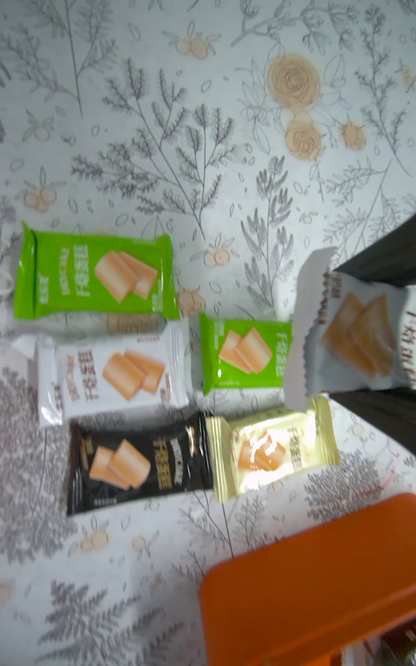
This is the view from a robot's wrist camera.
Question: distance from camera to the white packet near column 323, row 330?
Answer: 7.5 cm

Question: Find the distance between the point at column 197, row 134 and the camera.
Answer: 15.6 cm

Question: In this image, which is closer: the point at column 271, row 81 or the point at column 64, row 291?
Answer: the point at column 64, row 291

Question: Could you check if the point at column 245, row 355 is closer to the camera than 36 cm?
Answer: yes

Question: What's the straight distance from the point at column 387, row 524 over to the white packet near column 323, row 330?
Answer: 18.6 cm

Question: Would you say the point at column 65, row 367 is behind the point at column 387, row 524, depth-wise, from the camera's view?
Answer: no

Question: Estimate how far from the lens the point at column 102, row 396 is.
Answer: 13.5 cm

